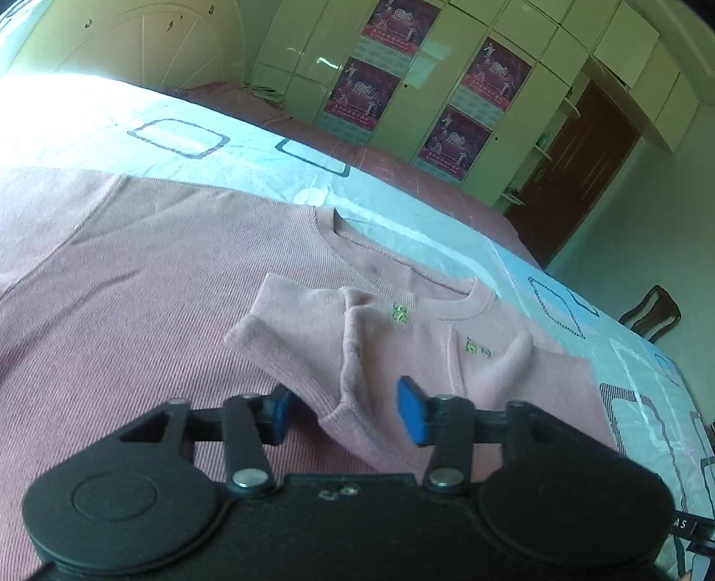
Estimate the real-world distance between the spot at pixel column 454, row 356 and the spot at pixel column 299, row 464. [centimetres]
13.1 cm
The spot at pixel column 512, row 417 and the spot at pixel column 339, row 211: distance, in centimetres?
28.1 cm
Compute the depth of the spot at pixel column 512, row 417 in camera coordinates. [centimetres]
8.7 cm
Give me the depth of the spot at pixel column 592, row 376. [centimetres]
30.2 cm
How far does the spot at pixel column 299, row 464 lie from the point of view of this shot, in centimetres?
12.8 cm
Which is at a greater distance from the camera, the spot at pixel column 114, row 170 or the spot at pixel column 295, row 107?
the spot at pixel column 295, row 107
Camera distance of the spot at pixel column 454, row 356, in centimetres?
21.5 cm
